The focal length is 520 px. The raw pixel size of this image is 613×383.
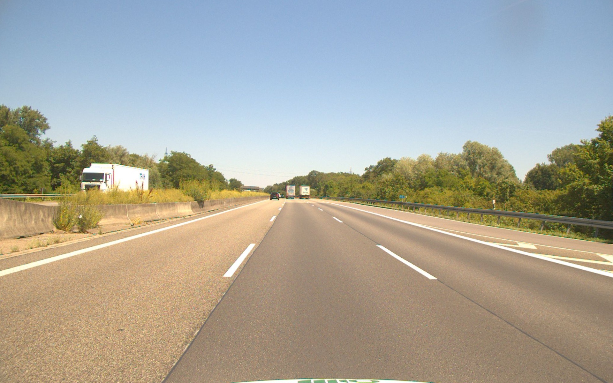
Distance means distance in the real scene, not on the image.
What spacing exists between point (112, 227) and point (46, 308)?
15216 millimetres

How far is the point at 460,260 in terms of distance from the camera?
39.3 feet

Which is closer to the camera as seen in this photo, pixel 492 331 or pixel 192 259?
pixel 492 331

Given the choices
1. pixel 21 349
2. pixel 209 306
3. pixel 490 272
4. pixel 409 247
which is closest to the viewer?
pixel 21 349

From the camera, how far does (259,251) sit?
43.0ft

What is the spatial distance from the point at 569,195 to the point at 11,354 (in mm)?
30778

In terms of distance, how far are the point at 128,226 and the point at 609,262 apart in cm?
1734

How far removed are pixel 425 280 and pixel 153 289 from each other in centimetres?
464

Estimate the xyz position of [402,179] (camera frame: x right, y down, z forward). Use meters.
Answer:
(13.85, -1.36, 78.79)

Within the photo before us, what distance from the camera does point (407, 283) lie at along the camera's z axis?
8.81 meters

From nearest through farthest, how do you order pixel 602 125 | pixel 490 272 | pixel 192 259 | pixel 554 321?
pixel 554 321 → pixel 490 272 → pixel 192 259 → pixel 602 125

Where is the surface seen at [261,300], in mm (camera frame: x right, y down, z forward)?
(-710, 1504, 7249)

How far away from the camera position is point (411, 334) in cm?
553

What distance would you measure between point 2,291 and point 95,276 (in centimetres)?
166

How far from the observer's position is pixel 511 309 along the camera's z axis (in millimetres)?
6896

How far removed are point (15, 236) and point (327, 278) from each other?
1024 centimetres

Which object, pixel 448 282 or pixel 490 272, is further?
pixel 490 272

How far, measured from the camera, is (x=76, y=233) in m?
17.3

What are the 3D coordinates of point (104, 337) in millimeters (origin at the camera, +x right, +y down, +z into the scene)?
(-2133, 1466, 5310)

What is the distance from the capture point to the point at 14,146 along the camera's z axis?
70.6 metres

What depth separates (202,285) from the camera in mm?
8341

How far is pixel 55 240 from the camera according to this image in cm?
1403
